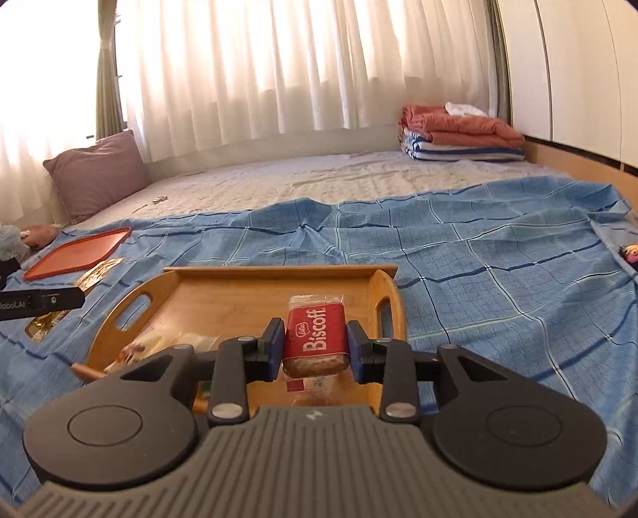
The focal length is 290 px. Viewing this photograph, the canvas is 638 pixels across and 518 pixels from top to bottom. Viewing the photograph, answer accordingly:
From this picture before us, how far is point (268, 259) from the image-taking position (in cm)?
49.3

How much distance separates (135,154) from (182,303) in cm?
153.2

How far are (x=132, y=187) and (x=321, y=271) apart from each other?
1518 millimetres

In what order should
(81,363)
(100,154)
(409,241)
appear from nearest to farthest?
(81,363), (409,241), (100,154)

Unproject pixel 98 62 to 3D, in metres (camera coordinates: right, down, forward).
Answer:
(-1.293, -1.138, 1.124)

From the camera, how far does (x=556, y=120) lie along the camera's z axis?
80.4 cm

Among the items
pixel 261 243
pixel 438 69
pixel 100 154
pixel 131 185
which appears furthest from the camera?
pixel 131 185

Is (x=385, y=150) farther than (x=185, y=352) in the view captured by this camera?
Yes

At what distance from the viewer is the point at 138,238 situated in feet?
2.142

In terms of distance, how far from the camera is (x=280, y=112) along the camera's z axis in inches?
56.68

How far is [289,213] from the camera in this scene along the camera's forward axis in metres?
0.621

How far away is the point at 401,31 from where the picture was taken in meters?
1.219

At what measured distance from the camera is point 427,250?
17.62 inches

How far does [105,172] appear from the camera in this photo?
123.3cm

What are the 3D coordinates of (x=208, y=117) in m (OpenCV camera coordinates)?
(-0.599, -0.762, 1.469)

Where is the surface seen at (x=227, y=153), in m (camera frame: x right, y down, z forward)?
(-0.503, -0.568, 1.572)

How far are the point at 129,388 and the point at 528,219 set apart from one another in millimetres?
626

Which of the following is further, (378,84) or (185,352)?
(378,84)

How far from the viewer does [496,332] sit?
0.882 ft

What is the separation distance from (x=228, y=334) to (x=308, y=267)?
0.147m

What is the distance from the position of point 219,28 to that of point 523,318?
1.779 metres

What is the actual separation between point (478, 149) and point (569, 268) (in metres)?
0.923

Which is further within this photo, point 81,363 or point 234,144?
point 234,144
